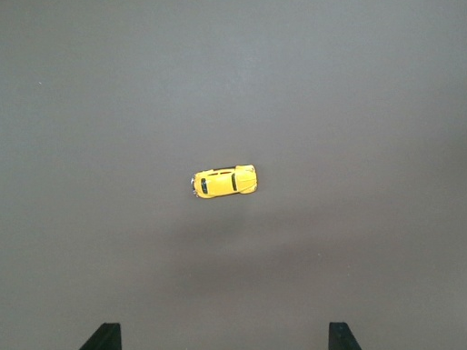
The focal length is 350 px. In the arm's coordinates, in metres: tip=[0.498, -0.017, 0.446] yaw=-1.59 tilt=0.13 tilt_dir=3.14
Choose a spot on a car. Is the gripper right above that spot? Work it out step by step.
Car: pixel (223, 181)
Going straight down, the gripper lands at: (241, 177)
Offset right in the image ≈ -0.028 m
Offset up in the image ≈ -0.005 m
Image right, in the arm's axes = (cos(yaw), sin(yaw)) = (cos(-1.59), sin(-1.59)) = (-0.019, -1.000)
Image up, in the arm's axes = (-sin(yaw), cos(yaw)) = (1.000, -0.019)
Move = offset right · image right + offset up · image up = -0.028 · (-0.019, -1.000) + (-0.005) · (1.000, -0.019) = (-0.004, 0.028) m
Target = tip + move = (0.498, -0.017) + (-0.004, 0.028) = (0.494, 0.011) m
Distance to move = √((-0.004)² + 0.028²) = 0.028 m
Lined up (within 0.02 m)? 0.028 ≥ 0.02, so no
